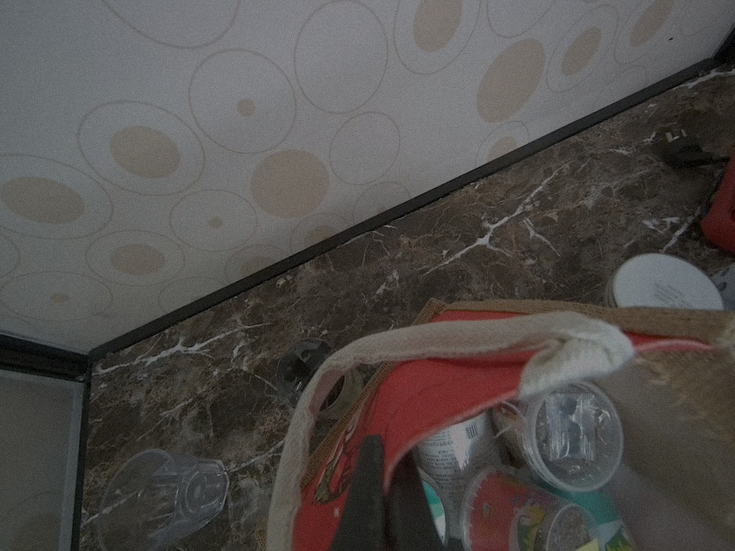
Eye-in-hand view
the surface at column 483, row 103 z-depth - 43 cm.
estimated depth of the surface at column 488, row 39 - 36 cm.
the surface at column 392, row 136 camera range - 42 cm.
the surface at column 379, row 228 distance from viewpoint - 48 cm.
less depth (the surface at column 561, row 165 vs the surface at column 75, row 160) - The surface at column 75, row 160.
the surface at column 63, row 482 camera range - 46 cm.
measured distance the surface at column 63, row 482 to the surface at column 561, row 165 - 85 cm.
